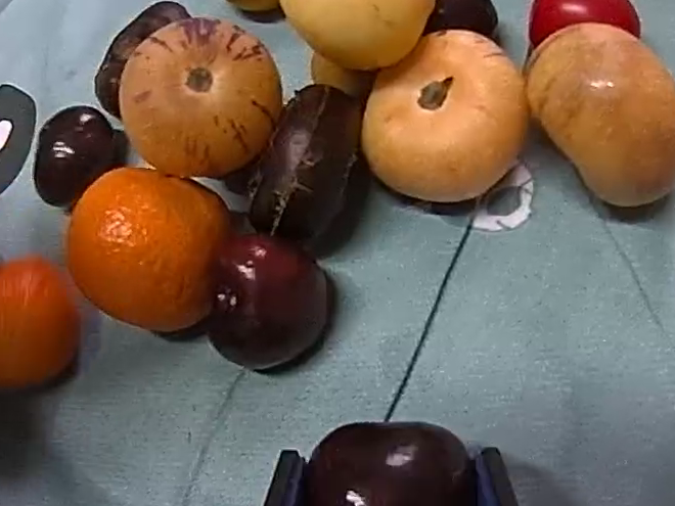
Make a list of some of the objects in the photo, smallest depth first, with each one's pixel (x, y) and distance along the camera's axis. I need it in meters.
- pale yellow fruit: [445, 123]; 0.147 m
- pale yellow fruit: [357, 84]; 0.163 m

